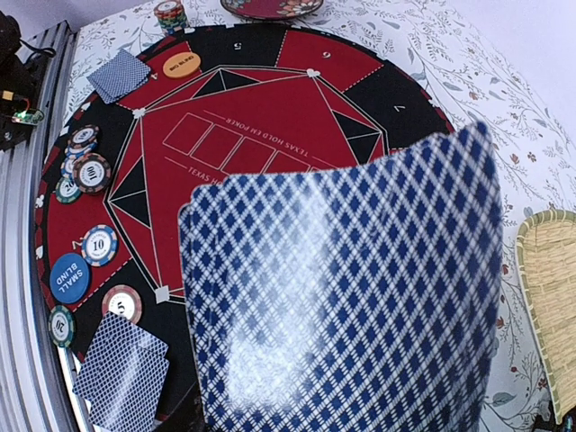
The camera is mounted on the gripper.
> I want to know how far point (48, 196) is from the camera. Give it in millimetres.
261 mm
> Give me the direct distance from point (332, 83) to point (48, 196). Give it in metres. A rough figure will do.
0.35 m
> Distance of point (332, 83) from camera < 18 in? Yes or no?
Yes
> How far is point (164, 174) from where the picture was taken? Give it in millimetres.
276 mm
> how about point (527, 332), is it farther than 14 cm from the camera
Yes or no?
Yes
